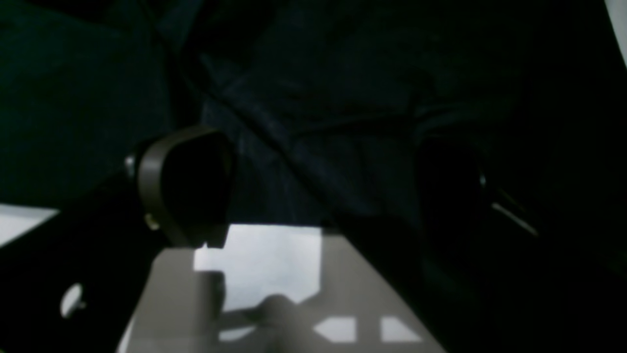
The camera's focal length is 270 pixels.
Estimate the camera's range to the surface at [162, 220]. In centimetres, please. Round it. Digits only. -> 6
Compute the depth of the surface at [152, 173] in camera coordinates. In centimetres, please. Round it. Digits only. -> 6
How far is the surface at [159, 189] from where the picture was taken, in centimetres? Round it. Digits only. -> 6
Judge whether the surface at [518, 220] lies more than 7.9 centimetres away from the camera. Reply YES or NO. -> NO
